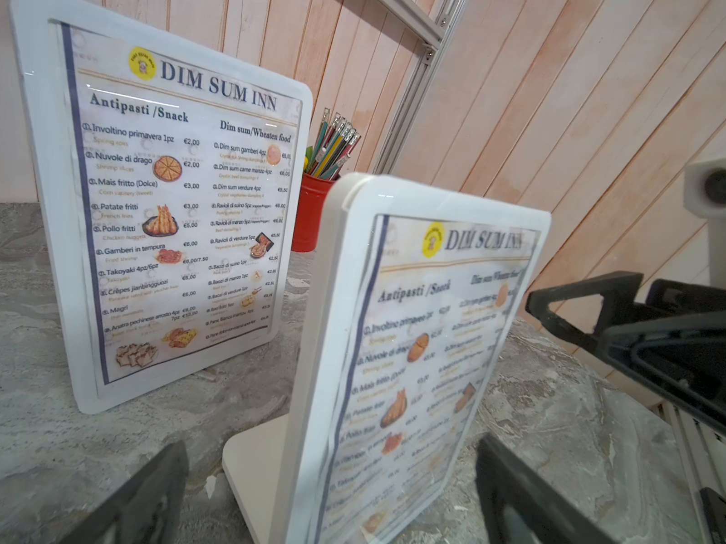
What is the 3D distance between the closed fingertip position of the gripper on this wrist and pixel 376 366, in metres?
0.04

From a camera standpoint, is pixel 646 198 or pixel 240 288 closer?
pixel 240 288

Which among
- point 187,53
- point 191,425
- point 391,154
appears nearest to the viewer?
point 187,53

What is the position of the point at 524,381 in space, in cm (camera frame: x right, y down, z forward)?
(22.5, 14.7, 45.7)

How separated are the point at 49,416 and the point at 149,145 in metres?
0.18

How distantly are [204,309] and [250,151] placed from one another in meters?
0.12

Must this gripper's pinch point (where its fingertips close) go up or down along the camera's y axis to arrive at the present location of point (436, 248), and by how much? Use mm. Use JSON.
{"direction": "up", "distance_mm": 61}

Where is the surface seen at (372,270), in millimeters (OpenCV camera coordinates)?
(2, 0, 99)

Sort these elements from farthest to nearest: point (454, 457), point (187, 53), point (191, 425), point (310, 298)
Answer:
point (454, 457) → point (191, 425) → point (187, 53) → point (310, 298)

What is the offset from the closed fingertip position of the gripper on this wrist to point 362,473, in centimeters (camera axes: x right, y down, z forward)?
(1.0, 3.5, 4.7)

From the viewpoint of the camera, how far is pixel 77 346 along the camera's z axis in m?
0.16

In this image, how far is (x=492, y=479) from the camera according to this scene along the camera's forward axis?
86 millimetres

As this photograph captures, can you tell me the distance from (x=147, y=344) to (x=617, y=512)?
466 mm

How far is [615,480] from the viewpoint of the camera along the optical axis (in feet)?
1.22

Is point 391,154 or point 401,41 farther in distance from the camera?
point 391,154

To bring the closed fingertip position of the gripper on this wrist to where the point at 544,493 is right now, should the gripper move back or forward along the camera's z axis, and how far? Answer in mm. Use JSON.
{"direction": "back", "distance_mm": 21}

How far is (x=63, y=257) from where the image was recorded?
14.2 cm

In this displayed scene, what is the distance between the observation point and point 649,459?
437 millimetres

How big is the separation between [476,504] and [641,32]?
0.73 metres

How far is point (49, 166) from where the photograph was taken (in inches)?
4.95

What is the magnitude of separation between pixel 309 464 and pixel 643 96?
2.507 feet

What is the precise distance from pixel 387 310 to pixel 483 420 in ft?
1.00

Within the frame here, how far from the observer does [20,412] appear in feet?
0.56

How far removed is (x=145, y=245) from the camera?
0.17 metres

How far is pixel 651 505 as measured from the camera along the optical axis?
0.36m

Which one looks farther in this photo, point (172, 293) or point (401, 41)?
point (401, 41)

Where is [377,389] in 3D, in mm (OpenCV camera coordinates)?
(5, 45, 125)
